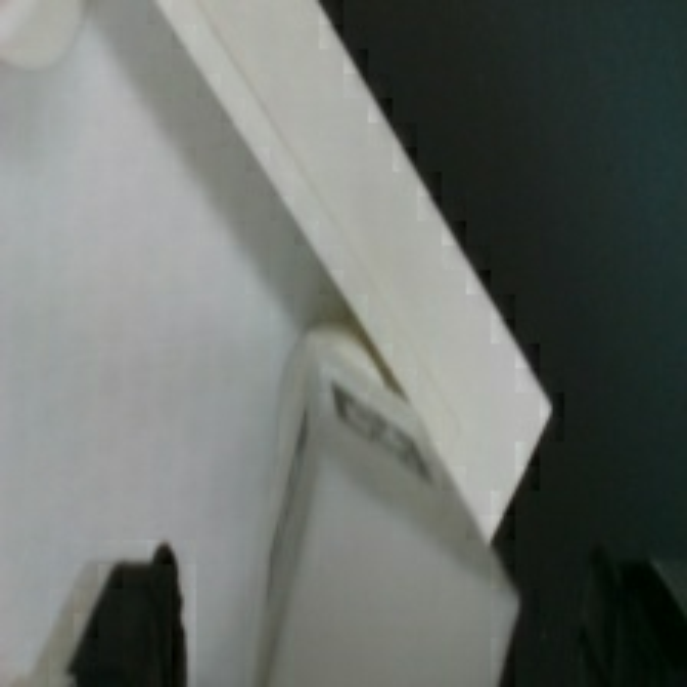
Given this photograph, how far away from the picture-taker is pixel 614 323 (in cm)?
17.5

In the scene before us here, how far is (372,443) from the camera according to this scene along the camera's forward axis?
0.287 feet

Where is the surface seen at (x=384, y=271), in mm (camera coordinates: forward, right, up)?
(133, 10, 10)

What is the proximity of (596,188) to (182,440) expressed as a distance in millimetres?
149

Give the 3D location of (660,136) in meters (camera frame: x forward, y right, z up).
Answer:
(0.170, 0.110, 0.040)

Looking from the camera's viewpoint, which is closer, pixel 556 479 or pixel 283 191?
pixel 283 191

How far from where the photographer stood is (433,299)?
13.5 centimetres

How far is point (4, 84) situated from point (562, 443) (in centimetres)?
19.3

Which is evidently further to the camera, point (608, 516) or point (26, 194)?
point (608, 516)

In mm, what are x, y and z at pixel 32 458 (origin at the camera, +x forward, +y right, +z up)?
(153, -100, -21)

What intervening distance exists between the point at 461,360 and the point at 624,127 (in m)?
0.08

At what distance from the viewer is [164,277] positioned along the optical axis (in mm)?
153

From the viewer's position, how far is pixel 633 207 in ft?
0.56

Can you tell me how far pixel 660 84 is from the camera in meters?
0.17

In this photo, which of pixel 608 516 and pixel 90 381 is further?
pixel 608 516

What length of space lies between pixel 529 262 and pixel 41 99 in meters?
0.16

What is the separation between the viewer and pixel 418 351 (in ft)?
0.45

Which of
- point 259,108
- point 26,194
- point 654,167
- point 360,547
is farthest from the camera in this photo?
point 654,167

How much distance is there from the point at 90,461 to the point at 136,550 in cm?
2.2

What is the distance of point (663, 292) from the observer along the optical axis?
6.93 inches

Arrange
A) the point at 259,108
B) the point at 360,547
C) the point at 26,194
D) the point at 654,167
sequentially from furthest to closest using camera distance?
the point at 654,167 > the point at 26,194 > the point at 259,108 > the point at 360,547

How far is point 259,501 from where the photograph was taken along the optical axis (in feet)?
0.54

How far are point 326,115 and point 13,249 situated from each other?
0.10 meters
